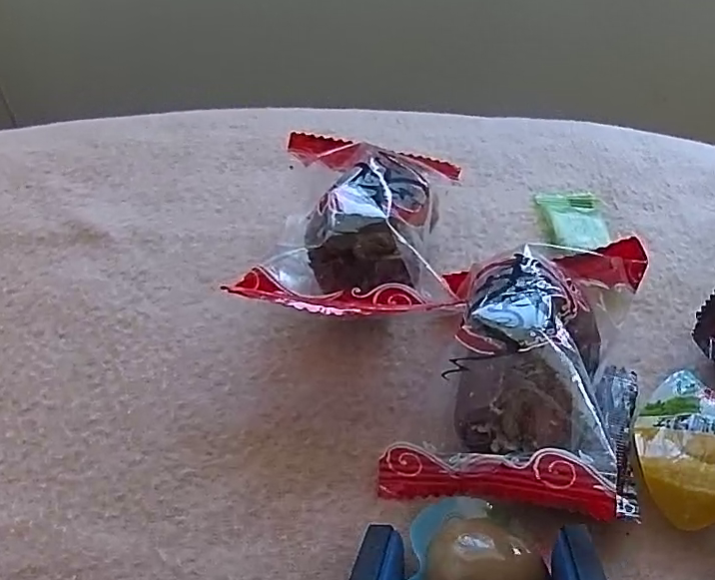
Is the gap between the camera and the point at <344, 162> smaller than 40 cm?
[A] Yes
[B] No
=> A
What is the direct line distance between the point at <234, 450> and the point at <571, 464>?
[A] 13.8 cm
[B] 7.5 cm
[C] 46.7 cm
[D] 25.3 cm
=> B
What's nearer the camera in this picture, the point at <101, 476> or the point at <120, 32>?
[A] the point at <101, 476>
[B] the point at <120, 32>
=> A
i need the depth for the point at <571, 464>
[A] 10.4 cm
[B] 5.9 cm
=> A
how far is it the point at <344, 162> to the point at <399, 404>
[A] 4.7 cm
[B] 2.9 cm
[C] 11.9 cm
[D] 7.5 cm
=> D
